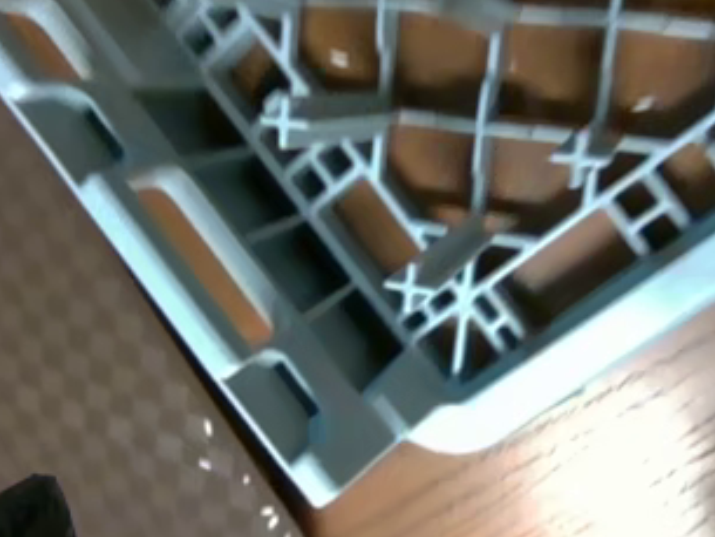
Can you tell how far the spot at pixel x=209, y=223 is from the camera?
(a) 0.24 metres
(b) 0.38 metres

a

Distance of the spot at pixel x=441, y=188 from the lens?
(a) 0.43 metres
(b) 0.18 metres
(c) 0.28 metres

c

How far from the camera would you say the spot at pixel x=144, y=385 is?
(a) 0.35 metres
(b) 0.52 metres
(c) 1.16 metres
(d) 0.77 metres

a

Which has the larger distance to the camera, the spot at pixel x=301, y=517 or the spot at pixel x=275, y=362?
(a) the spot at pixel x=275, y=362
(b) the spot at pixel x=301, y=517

b

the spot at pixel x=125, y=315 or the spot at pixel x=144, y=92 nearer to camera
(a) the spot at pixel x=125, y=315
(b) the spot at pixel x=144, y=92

b

